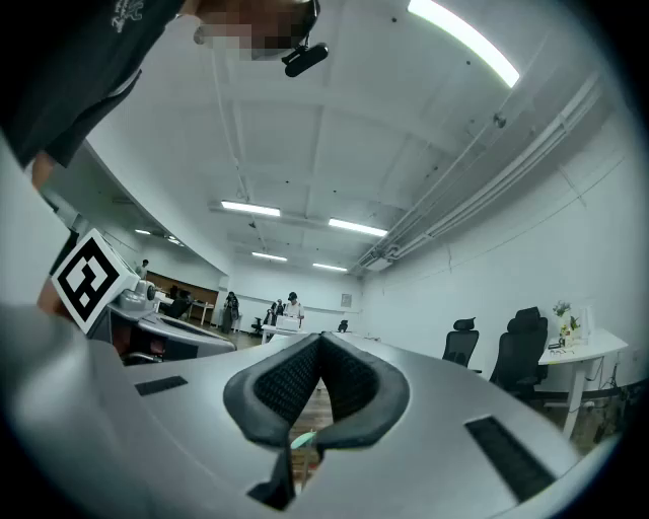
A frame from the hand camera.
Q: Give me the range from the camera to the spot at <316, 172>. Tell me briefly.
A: The spot at <316, 172> sits 277.5 centimetres from the camera.
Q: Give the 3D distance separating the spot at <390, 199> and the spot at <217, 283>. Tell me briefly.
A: The distance from the spot at <390, 199> to the spot at <217, 283> is 630.0 centimetres.
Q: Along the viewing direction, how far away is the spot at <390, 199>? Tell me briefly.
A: Measured from the camera, the spot at <390, 199> is 309.0 centimetres away.
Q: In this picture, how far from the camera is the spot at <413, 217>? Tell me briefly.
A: The spot at <413, 217> appears at a camera distance of 312.9 centimetres.
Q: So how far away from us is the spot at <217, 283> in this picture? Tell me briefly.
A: Looking through the camera, the spot at <217, 283> is about 514.8 centimetres away.
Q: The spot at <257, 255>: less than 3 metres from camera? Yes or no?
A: no
